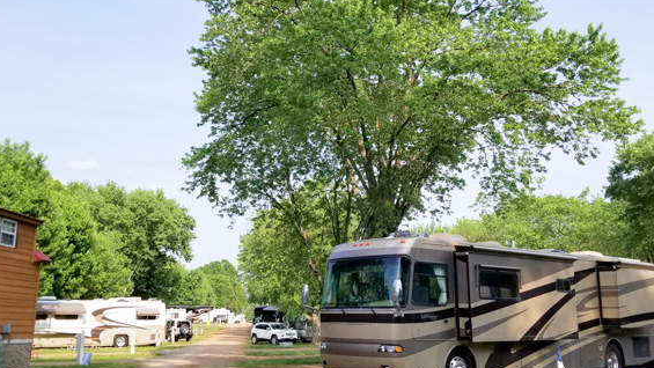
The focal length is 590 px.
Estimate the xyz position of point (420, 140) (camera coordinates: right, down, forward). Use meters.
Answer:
(3.41, -1.59, 21.87)

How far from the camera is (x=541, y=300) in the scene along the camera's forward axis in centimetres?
1561

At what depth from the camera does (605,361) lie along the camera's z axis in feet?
56.4

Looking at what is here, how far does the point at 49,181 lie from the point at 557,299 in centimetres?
4519

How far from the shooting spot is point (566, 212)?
2192 inches

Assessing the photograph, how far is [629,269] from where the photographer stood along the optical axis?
58.3ft

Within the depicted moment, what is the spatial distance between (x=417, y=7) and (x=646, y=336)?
46.0 feet

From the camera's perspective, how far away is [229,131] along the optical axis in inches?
958

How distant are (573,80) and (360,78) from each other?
7283mm

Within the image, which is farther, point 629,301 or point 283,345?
point 283,345

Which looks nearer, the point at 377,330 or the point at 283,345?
the point at 377,330

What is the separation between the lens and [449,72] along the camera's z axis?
19263 mm

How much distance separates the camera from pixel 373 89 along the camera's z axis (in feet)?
69.5

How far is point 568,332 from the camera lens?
1620 cm

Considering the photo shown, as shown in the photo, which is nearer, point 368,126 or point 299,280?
point 368,126

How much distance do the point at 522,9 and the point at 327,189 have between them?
50.5 ft

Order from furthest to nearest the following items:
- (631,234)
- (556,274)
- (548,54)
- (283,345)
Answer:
1. (283,345)
2. (631,234)
3. (548,54)
4. (556,274)

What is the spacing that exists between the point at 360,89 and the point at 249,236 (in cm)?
3702

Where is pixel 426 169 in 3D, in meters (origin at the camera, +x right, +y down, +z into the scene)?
(3.86, -0.57, 23.28)

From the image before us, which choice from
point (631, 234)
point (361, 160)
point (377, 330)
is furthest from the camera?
point (631, 234)

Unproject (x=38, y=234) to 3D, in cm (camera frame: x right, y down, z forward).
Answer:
(-1849, 323, 3743)

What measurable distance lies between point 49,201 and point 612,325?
111 feet

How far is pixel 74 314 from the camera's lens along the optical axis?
118 ft
